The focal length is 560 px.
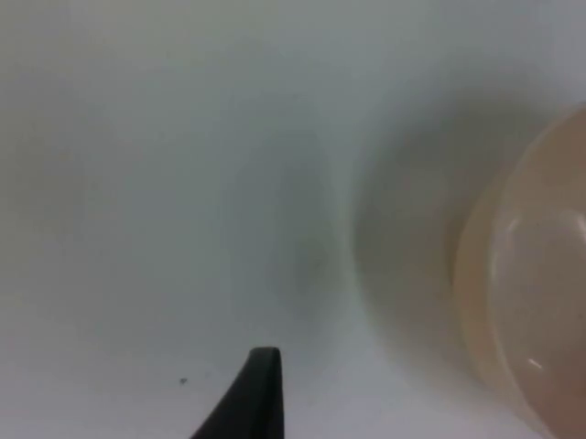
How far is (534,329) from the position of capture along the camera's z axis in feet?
0.847

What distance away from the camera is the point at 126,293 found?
232 mm

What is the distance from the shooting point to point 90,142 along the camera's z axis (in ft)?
0.780

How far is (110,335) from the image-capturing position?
0.228 meters

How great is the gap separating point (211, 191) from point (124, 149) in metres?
0.040

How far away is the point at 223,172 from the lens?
0.815 feet

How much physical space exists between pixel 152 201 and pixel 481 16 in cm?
18.8

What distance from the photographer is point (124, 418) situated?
22.4 centimetres

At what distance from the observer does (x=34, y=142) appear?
23.3cm

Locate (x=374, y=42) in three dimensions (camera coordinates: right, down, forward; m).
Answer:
(0.037, -0.090, 0.272)

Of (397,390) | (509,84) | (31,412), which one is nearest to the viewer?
(31,412)

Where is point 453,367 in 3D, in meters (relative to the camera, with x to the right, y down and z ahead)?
(0.072, 0.063, 0.258)

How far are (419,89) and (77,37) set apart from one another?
15.8 cm

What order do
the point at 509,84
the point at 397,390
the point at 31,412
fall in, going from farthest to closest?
the point at 509,84 → the point at 397,390 → the point at 31,412

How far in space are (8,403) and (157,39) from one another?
162 millimetres

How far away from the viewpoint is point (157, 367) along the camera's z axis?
0.230 m

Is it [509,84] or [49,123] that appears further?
[509,84]

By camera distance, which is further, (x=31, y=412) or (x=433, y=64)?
(x=433, y=64)

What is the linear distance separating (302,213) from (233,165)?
0.038 m

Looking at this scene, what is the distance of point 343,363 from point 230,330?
0.052 m

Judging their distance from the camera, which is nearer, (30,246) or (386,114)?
(30,246)

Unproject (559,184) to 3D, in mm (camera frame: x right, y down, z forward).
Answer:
(124, -21, 267)

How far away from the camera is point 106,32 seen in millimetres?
246
